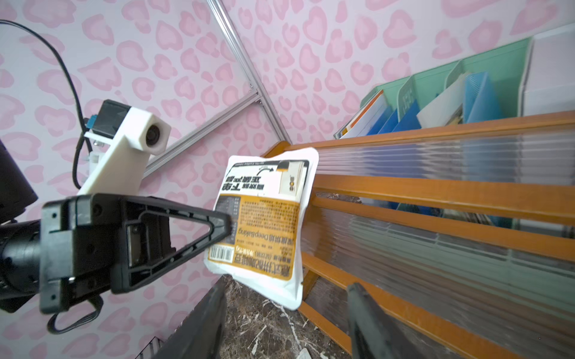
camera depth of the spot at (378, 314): 7 cm.
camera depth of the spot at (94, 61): 49 cm.
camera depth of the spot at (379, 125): 45 cm.
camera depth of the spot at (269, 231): 15 cm.
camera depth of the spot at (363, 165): 25 cm.
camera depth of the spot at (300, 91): 65 cm.
